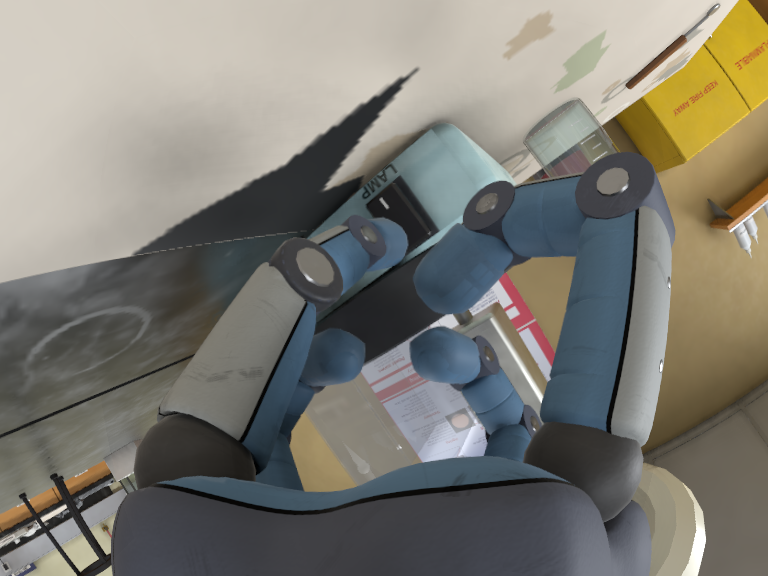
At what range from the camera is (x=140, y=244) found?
0.113 metres

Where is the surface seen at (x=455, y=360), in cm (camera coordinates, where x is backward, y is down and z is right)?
(-11.2, 2.3, 2.2)

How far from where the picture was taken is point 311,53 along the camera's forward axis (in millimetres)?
85

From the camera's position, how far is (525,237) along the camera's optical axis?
0.078 meters

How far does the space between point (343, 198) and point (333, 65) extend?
0.109 m

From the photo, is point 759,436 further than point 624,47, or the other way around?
point 759,436

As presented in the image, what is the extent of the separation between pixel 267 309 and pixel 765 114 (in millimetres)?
2331

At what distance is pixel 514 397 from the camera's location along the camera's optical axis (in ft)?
0.413

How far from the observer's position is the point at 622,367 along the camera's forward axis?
43 millimetres

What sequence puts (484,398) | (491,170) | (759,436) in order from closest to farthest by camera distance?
(484,398) < (491,170) < (759,436)

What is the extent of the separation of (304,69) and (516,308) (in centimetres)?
187.1

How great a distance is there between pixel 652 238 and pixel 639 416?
2.9cm

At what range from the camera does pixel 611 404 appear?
1.62 inches

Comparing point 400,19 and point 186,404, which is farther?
point 400,19

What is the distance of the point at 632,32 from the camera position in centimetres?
17.8

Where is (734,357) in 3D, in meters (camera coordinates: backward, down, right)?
(-1.306, 0.367, 1.853)

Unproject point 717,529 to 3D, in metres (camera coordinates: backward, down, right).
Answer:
(-0.820, 0.976, 1.348)

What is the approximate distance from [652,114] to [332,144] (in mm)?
1432

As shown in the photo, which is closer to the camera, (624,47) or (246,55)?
(246,55)

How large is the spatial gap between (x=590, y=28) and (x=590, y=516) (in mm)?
227

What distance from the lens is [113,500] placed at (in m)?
2.136

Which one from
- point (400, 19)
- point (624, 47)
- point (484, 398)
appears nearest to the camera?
point (400, 19)

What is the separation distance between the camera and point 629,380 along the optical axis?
41 millimetres
